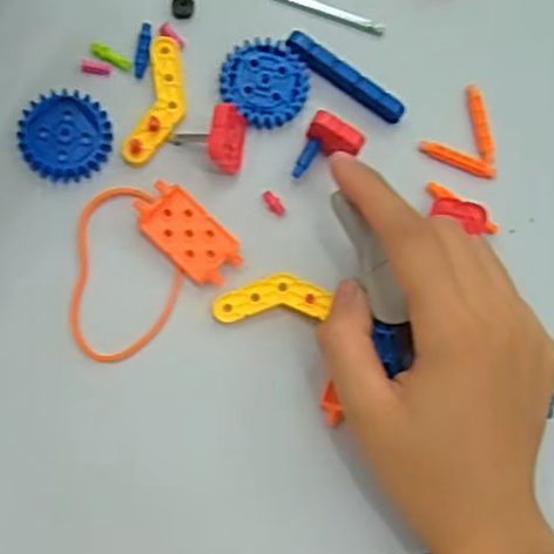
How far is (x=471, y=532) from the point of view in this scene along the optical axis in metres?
0.271

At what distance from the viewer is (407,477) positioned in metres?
0.277

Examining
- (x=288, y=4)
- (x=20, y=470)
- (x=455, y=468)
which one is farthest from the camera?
(x=288, y=4)

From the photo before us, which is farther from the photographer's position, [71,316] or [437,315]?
[71,316]

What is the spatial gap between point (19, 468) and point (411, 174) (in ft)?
0.713

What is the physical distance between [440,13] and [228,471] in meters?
0.233

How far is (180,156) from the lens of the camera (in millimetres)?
329

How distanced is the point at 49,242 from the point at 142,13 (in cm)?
11.2

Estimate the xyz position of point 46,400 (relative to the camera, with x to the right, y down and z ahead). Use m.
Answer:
(-0.099, 0.053, 0.309)

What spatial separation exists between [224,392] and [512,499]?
0.124 meters

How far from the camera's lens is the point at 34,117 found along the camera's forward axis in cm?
31.9

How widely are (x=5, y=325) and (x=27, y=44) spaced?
0.124 metres

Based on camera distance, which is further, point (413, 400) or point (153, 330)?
point (153, 330)

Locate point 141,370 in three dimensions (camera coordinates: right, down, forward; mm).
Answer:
(-58, 41, 313)

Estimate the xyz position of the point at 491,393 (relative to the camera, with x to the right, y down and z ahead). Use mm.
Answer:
(79, 43, 268)

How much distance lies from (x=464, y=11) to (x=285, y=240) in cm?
13.9

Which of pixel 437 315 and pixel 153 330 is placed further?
pixel 153 330

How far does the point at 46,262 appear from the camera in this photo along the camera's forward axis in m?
0.313

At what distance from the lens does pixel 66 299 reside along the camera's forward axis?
1.025 feet

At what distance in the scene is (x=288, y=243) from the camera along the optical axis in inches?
12.87

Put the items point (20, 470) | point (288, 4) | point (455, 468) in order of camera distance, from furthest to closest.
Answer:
point (288, 4), point (20, 470), point (455, 468)

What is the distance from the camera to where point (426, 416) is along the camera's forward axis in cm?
27.0

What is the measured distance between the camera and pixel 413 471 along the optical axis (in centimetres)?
27.6
